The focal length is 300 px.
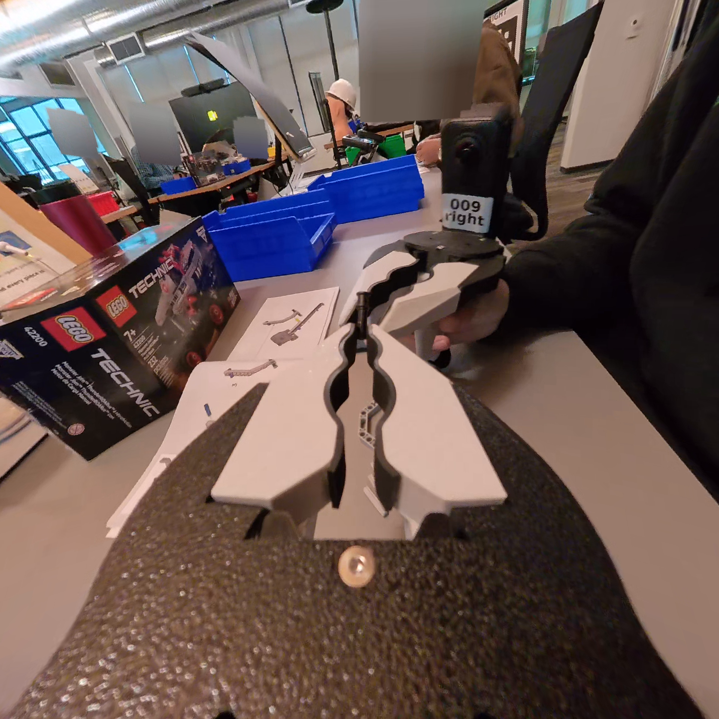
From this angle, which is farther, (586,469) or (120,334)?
(120,334)

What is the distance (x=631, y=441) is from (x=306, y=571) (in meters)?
0.25

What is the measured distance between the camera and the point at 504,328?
324 millimetres

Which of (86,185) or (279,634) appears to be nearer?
(279,634)

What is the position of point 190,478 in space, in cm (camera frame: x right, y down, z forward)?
(-3.8, 2.7, 6.8)

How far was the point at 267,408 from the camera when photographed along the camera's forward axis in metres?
0.09

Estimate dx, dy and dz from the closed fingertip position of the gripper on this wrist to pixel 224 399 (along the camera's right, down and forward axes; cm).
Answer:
(-13.2, 5.4, 14.3)

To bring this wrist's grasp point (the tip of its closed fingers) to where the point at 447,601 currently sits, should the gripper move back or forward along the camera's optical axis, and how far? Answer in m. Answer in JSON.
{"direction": "back", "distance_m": 0.107}

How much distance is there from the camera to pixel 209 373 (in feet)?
1.05

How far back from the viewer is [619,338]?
10.97 inches

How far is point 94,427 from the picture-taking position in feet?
0.95

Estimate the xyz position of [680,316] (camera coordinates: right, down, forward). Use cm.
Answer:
(22.1, -3.0, 20.8)

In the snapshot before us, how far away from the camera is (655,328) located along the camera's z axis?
221mm

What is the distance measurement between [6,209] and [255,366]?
0.35 m

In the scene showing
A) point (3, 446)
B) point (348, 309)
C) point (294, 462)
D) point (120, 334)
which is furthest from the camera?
point (3, 446)

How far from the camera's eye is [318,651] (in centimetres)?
4.1

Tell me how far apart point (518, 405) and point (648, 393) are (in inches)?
3.62

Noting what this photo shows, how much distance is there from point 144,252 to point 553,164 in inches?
192.86

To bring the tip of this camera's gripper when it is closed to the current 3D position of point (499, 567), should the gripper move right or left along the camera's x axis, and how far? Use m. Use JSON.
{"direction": "right", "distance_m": 0.023}

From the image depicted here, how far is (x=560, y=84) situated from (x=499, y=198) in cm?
122.6

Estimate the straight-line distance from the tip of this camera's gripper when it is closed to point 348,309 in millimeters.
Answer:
23

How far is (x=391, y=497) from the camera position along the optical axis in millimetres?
74

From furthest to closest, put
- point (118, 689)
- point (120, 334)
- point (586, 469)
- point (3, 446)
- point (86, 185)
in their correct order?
point (86, 185)
point (3, 446)
point (120, 334)
point (586, 469)
point (118, 689)

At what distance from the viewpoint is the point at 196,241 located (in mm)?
428

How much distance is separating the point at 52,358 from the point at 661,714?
0.37 m

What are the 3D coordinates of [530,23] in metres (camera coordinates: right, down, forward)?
(2.262, -4.442, 3.991)
